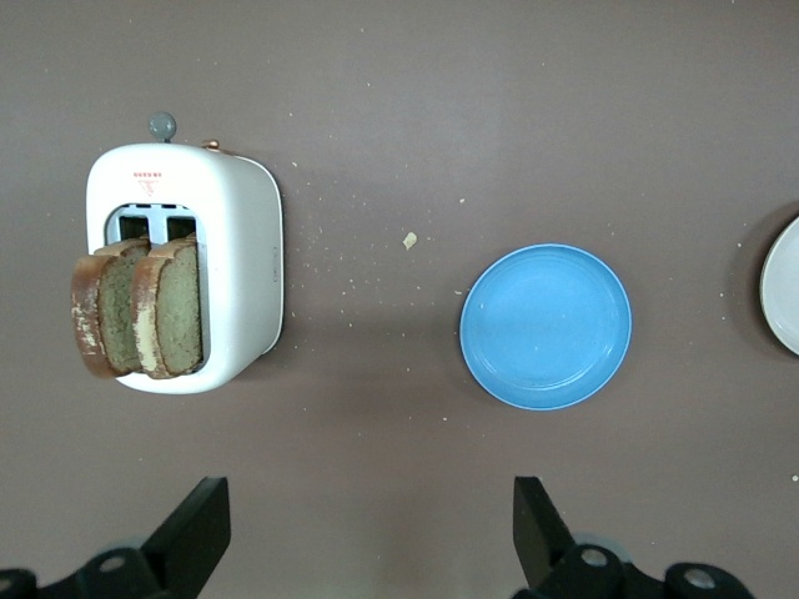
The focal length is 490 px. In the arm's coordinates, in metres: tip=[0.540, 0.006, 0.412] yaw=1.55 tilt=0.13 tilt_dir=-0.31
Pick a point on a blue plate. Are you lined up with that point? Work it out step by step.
Blue plate: pixel (544, 318)
Where the gripper would land: (407, 283)
Error right in the picture ≈ 0.162 m
Error up in the picture ≈ -0.045 m
Picture right, in the arm's axes = (cos(yaw), sin(yaw)) = (cos(1.55), sin(1.55)) = (0.021, 1.000)
Picture up, in the arm's axes = (-sin(yaw), cos(yaw)) = (-1.000, 0.021)
Move = error right * picture right + error up * picture up = 0.162 * (0.021, 1.000) + (-0.045) * (-1.000, 0.021) = (0.048, 0.161) m
Target = tip + move = (0.540, 0.006) + (0.048, 0.161) = (0.588, 0.167) m
Length of the move = sqrt(0.048^2 + 0.161^2) = 0.168 m
Lined up (within 0.02 m)? 0.168 >= 0.02, so no
